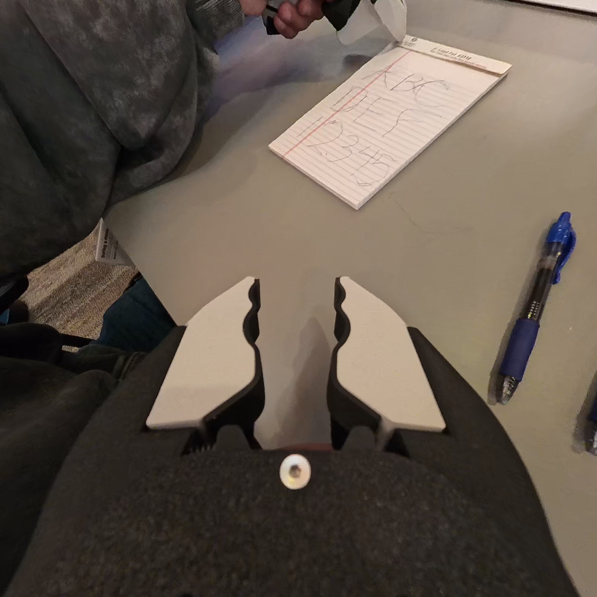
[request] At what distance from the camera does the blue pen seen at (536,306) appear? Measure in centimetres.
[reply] 15.6 centimetres
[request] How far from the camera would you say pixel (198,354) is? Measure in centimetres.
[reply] 8.0 centimetres
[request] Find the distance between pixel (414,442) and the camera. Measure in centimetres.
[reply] 5.8 centimetres
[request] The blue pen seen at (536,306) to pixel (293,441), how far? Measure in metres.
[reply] 0.176 metres
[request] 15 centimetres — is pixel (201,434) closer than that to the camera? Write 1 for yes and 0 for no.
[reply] 1
